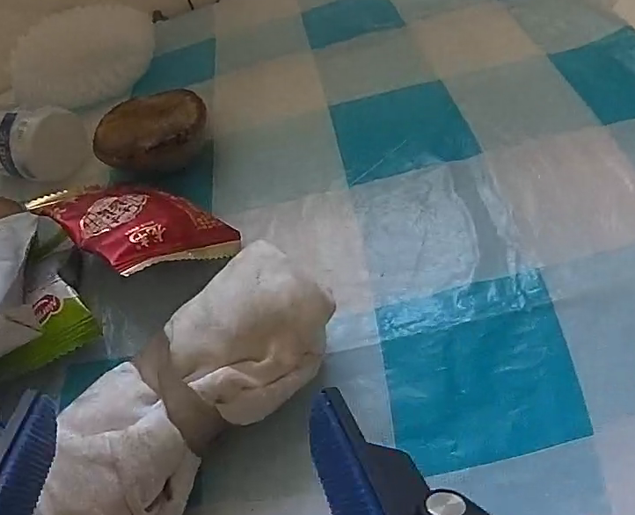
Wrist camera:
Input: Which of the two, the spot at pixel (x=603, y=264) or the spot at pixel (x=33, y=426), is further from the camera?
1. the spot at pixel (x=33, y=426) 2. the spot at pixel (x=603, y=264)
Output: 2
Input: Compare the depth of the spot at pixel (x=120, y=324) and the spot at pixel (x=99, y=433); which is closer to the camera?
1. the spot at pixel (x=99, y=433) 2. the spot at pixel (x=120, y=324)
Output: 1
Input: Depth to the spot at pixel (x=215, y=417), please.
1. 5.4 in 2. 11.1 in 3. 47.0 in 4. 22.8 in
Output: 1
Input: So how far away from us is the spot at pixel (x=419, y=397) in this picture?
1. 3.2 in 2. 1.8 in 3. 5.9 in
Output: 3
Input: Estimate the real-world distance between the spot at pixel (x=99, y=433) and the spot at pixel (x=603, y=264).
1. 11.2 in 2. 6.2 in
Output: 2
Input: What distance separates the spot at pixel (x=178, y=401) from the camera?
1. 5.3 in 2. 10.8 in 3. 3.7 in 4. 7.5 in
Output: 1
